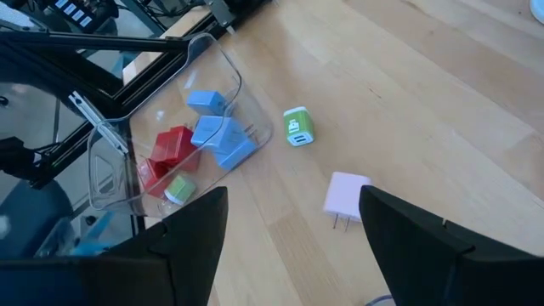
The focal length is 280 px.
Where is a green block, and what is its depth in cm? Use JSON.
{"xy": [298, 126], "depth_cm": 34.8}
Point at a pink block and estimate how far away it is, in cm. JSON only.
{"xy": [346, 197], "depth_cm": 28.8}
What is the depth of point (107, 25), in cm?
180.6
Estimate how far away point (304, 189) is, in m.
0.341
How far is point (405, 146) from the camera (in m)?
0.307
